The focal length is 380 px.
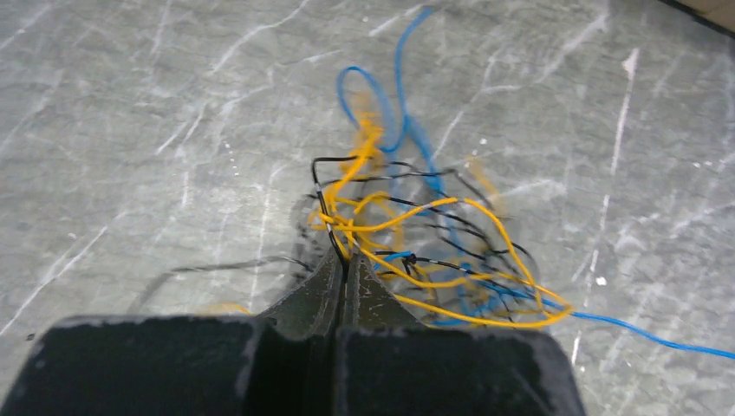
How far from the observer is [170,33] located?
221mm

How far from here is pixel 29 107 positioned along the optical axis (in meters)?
0.205

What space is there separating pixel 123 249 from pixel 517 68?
0.275m

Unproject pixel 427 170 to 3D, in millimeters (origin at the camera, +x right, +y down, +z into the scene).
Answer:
(40, -26, 242)

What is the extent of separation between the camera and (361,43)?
24.1 centimetres

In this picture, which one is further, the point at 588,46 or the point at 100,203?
the point at 588,46

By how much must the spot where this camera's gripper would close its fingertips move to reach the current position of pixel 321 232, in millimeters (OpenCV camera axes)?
(-21, -4, 78)

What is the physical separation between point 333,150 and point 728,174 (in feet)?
0.991

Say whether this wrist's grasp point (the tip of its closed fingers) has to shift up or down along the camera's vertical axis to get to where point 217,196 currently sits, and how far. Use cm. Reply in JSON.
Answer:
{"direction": "up", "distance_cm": 2.6}

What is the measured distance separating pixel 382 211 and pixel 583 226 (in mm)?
144

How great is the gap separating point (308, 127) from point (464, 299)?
146mm

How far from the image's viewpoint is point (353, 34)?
0.240 metres

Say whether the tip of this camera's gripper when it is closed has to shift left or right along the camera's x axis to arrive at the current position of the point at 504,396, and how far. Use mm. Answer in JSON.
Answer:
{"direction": "right", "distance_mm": 17}

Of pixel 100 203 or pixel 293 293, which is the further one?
pixel 100 203

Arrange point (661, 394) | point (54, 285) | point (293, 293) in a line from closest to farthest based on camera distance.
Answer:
point (293, 293) < point (54, 285) < point (661, 394)

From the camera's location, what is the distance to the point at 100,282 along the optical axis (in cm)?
20.5

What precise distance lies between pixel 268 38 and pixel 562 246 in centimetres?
23.6

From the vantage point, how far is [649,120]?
275 mm

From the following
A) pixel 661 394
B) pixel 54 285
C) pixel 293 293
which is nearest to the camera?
pixel 293 293

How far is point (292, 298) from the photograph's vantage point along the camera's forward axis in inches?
3.61

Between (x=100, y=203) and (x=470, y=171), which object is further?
(x=470, y=171)

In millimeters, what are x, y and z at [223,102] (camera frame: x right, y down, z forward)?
(-86, -64, 223)

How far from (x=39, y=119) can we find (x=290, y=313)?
0.719 ft

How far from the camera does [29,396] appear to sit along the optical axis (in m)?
0.030

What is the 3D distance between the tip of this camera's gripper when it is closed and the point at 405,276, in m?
0.088

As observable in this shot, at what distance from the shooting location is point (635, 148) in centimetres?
27.1

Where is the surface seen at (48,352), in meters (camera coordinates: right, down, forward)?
(-0.028, 0.012, 0.032)
